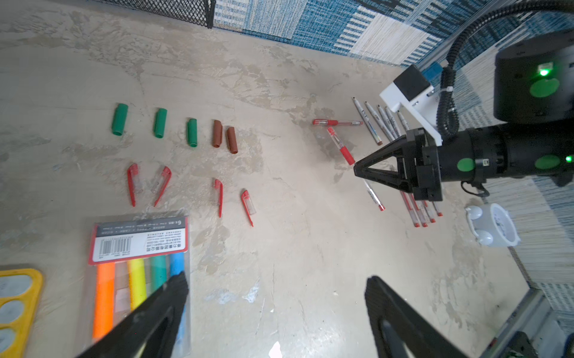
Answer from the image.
tool tip to the brown cap at (x=232, y=140), distance please
=> 0.257 meters
